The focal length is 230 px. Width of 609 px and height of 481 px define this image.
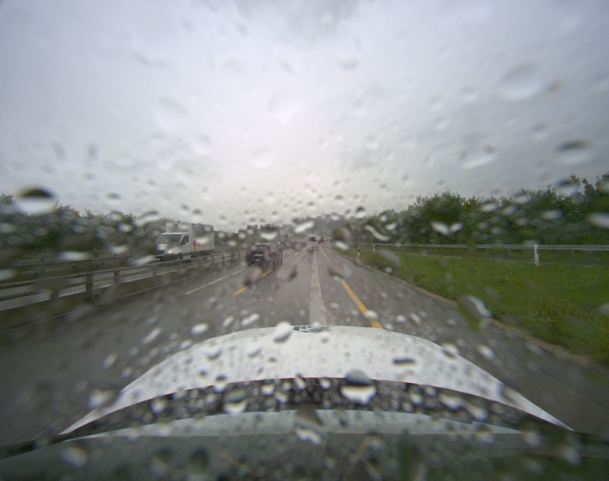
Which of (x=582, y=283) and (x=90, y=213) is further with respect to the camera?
(x=90, y=213)

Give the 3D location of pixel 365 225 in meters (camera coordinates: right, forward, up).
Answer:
(15.37, 61.80, 3.69)

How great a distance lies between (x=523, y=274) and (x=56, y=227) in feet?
171

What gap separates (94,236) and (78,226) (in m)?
3.30

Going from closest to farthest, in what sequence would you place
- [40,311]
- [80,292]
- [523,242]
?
[40,311]
[80,292]
[523,242]

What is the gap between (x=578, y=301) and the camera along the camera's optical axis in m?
5.27

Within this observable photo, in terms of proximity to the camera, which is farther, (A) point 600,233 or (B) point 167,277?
(A) point 600,233

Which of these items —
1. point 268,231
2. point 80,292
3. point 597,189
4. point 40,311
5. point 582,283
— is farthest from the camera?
point 597,189

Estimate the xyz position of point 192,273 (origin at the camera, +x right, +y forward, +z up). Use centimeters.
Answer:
(-489, 959, -144)

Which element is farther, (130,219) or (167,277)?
(130,219)

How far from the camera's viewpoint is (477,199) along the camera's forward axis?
2718cm

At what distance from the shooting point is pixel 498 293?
637 cm

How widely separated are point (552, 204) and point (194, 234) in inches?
1175

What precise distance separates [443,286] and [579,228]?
2072 cm

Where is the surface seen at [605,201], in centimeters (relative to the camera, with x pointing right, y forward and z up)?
(2106, 1620, 267)

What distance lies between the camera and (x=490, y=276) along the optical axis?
8.62 metres

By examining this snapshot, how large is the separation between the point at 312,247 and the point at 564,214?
28.0 m

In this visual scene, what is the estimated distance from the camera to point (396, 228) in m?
44.6

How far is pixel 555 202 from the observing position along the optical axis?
19410 millimetres

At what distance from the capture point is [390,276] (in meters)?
9.57

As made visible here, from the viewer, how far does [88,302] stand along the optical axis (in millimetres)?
5047

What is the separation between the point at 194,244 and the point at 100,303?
12274mm

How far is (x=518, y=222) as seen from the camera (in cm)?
2154
